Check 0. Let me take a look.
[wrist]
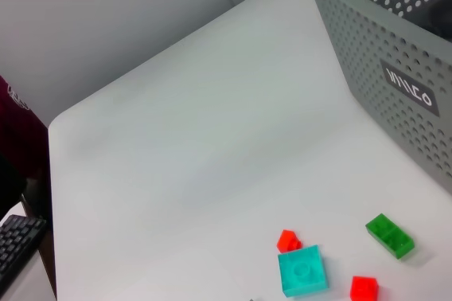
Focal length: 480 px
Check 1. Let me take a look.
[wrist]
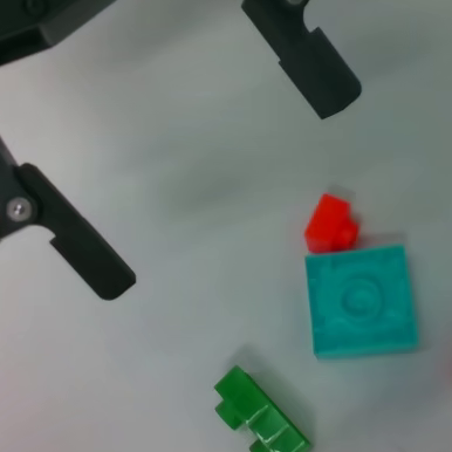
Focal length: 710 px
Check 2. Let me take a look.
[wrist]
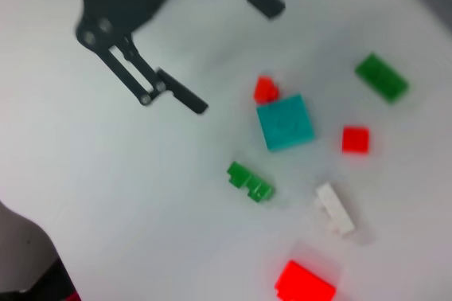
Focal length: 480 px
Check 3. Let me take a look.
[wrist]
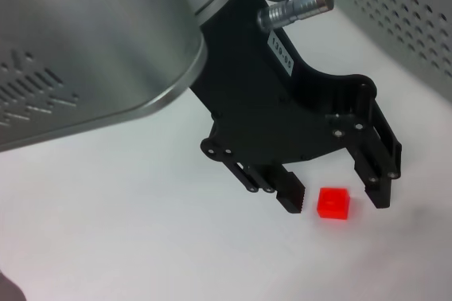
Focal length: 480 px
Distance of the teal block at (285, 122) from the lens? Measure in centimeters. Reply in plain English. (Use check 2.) 31.9 cm, roughly.
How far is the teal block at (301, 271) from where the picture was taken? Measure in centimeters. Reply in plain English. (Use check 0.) The depth is 35.3 cm.
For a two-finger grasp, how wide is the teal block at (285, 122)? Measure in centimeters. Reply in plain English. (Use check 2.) I'd estimate 3.2 cm.
